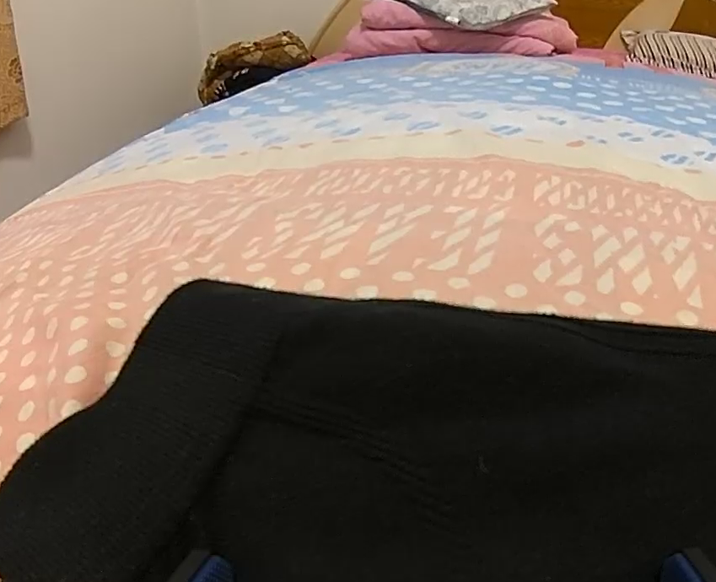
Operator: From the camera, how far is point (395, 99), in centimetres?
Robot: Approximately 60.5 cm.
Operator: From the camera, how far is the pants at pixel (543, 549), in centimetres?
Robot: Approximately 9.1 cm.
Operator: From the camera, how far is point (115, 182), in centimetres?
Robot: Approximately 48.2 cm.
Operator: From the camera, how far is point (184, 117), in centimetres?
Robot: Approximately 80.4 cm.
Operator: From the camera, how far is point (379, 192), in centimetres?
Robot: Approximately 32.3 cm.
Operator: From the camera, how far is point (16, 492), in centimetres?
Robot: Approximately 11.1 cm.
